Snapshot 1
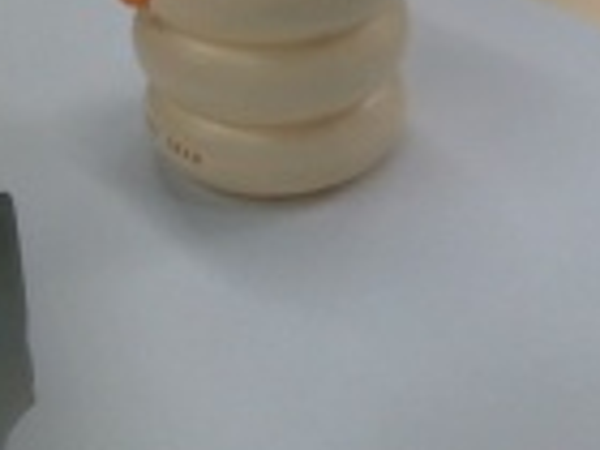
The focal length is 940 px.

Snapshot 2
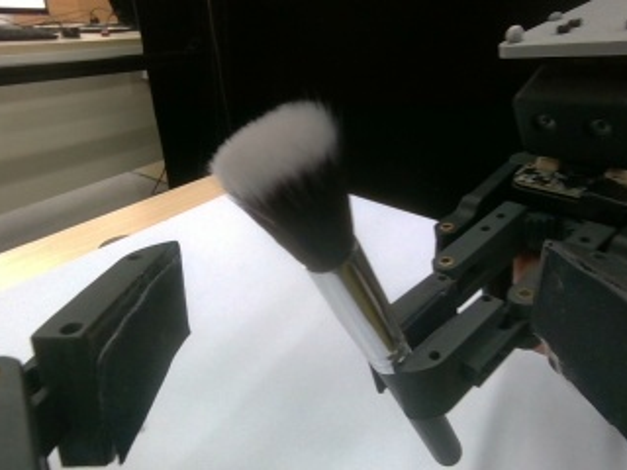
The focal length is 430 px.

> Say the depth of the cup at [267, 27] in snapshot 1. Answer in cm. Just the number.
29.8
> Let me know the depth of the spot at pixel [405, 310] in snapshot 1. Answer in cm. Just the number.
30.1
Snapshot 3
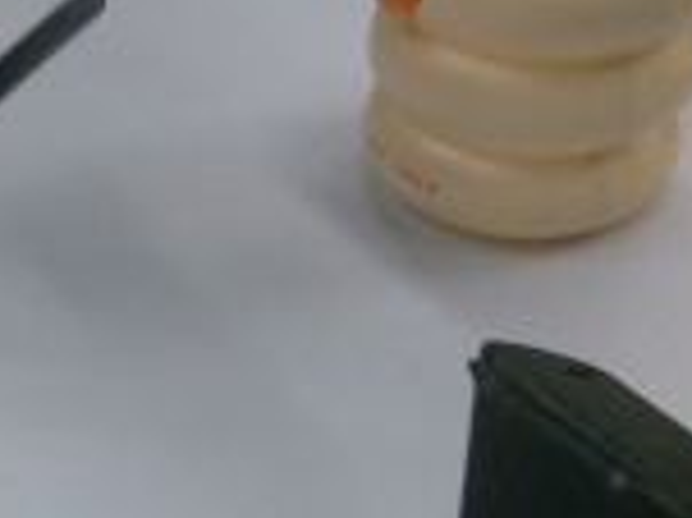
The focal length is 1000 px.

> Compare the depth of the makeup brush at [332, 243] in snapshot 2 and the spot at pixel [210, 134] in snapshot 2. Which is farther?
spot at pixel [210, 134] in snapshot 2
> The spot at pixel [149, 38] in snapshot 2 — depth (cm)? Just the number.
123.2
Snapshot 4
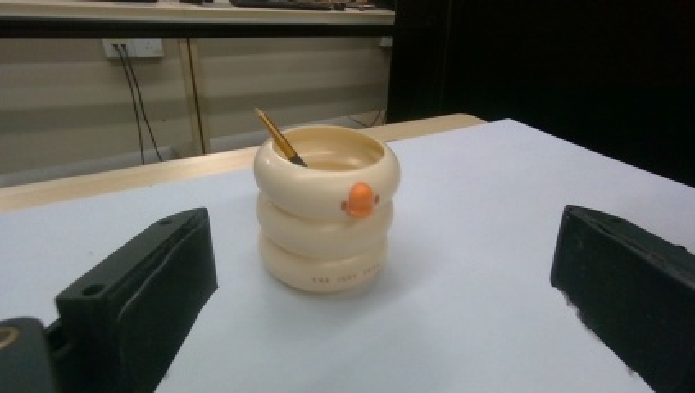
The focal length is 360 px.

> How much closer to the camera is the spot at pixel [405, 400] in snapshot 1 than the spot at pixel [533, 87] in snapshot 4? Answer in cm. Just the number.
87.2
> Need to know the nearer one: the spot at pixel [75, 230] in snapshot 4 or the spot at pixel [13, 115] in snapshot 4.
spot at pixel [75, 230] in snapshot 4
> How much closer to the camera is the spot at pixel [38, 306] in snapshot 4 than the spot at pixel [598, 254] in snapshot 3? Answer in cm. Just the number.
11.6
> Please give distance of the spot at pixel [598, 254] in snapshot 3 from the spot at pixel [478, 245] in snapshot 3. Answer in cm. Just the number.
3.6
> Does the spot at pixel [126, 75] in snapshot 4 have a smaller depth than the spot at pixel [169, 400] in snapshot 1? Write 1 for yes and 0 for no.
0
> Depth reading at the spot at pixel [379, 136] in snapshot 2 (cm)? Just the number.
109.4
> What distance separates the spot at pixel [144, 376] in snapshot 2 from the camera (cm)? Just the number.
7.7
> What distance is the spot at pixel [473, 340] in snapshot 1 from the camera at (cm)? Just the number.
28.9
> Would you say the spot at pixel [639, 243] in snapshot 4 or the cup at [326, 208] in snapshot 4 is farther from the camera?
cup at [326, 208] in snapshot 4
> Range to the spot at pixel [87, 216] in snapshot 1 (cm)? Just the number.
34.7
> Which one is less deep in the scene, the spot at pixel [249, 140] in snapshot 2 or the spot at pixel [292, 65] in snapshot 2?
spot at pixel [249, 140] in snapshot 2
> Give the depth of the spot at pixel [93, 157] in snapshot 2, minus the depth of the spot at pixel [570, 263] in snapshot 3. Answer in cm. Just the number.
126.3
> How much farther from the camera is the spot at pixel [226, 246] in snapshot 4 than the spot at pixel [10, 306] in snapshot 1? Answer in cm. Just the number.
20.9
